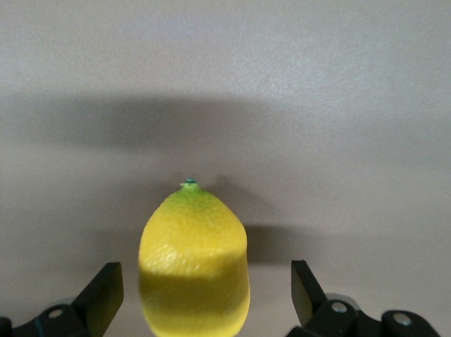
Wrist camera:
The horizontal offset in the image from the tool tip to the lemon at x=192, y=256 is 0.004 meters to the left.
